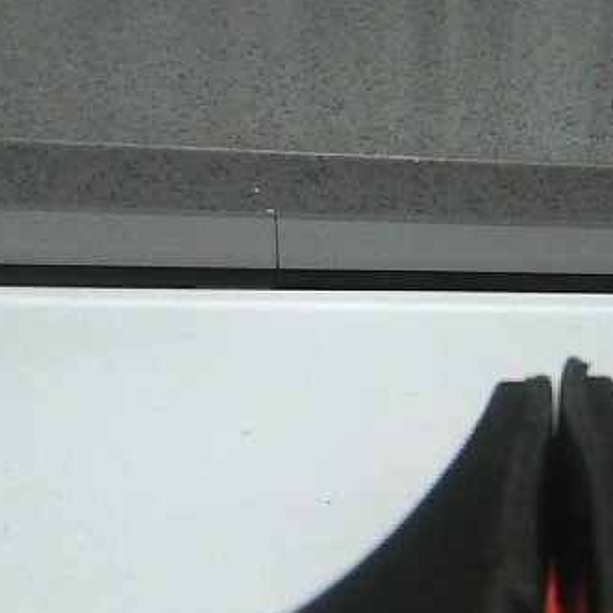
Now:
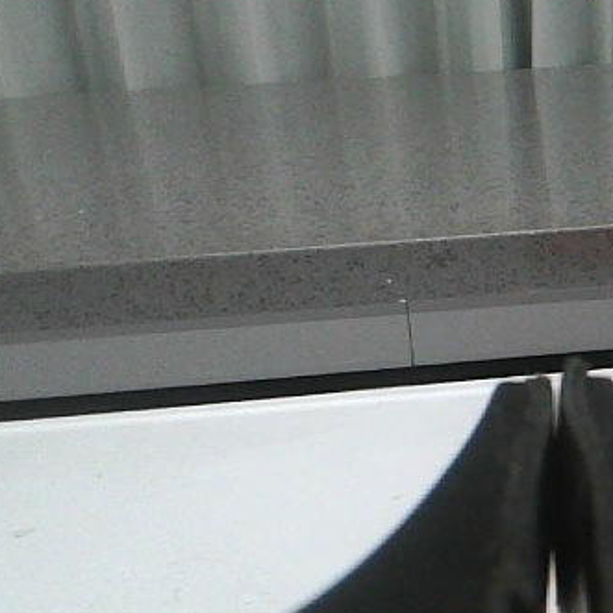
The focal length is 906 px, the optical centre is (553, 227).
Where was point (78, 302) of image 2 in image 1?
out of view
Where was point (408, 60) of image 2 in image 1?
out of view
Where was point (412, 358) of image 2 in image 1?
[271, 262]
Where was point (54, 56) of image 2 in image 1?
out of view
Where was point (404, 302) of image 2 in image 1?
[271, 212]
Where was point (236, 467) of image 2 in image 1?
[77, 376]
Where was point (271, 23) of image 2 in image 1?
out of view
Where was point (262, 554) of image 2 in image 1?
[99, 489]
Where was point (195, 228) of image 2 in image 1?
[38, 95]
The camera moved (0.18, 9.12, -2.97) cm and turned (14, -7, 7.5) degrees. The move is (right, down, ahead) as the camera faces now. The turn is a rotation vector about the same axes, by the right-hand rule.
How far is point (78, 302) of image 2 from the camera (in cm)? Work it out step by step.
In image 1: out of view, so can't triangulate
Depth ~ 54.0 cm
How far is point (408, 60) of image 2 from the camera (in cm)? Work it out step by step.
In image 1: out of view, so can't triangulate
Depth ~ 107.3 cm
